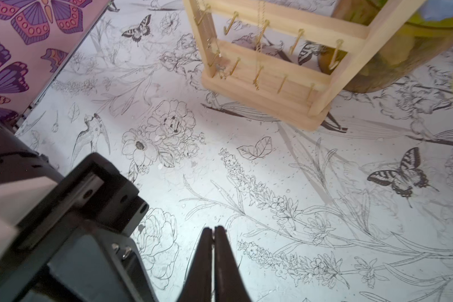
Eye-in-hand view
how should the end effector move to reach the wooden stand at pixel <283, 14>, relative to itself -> Right 7.6 centimeters, then up 10.1 centimeters, then forward 17.6 centimeters.
